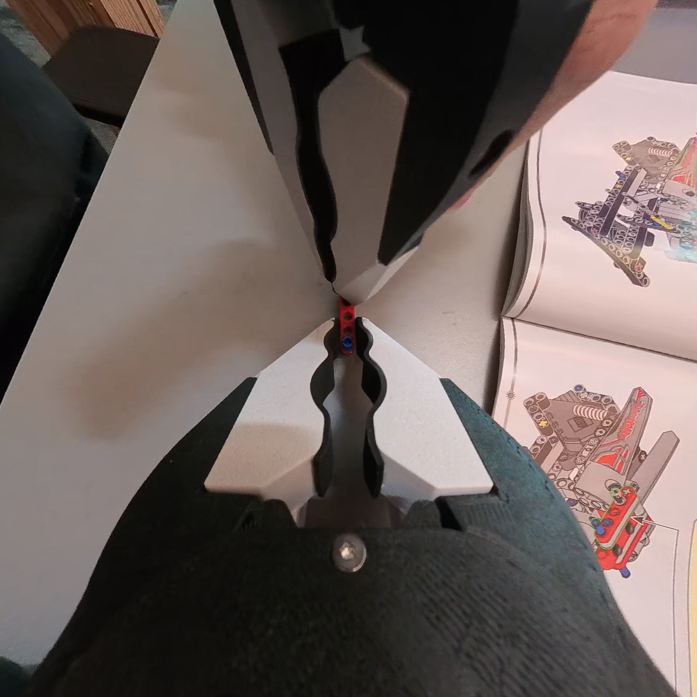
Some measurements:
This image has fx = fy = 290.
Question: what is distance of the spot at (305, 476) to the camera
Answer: about 6.9 centimeters

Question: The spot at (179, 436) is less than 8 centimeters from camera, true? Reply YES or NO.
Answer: NO

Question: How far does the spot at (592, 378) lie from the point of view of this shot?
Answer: about 13.4 centimeters

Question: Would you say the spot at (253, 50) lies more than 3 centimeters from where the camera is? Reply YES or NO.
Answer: YES

